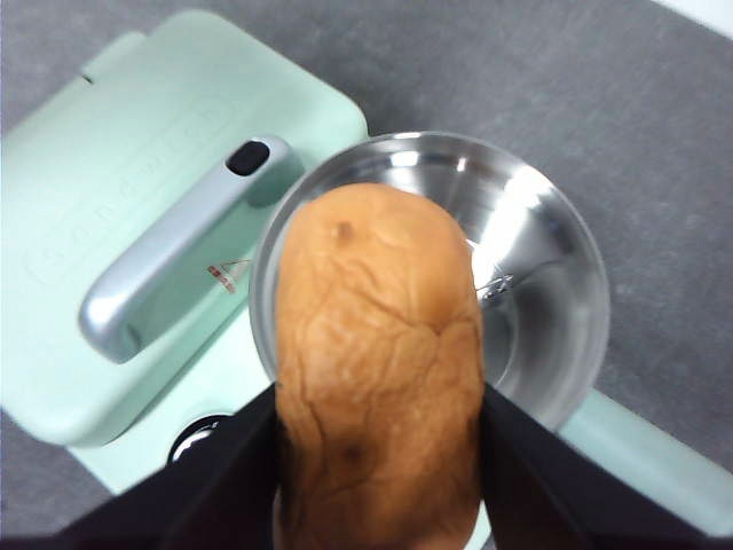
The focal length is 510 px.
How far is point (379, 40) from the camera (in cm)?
45.6
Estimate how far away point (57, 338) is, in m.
0.265
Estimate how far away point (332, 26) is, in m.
0.461
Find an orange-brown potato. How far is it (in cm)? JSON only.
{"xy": [380, 377], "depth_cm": 9.6}
